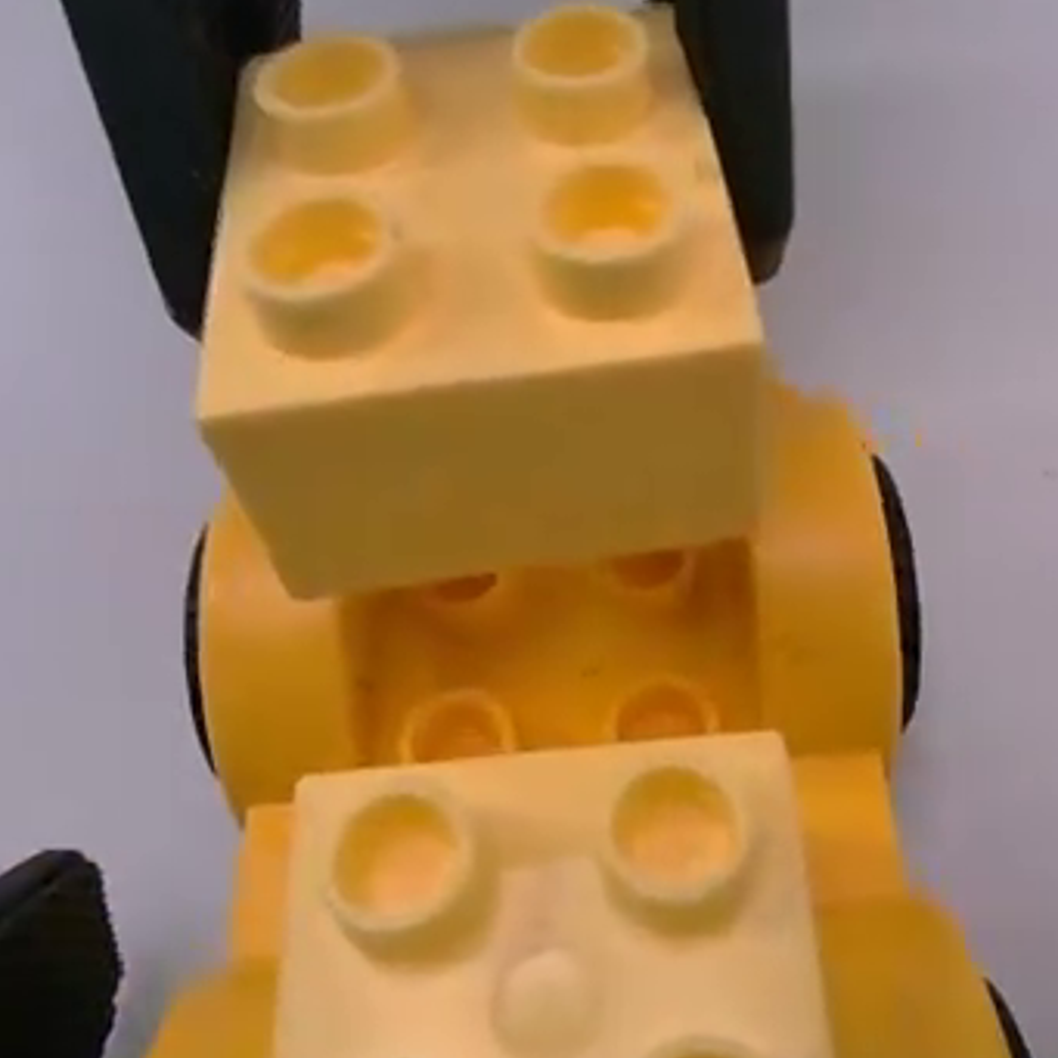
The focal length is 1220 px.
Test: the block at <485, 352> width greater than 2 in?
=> Nope
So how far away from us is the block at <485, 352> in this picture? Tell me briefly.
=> The block at <485, 352> sits 7.4 cm from the camera.
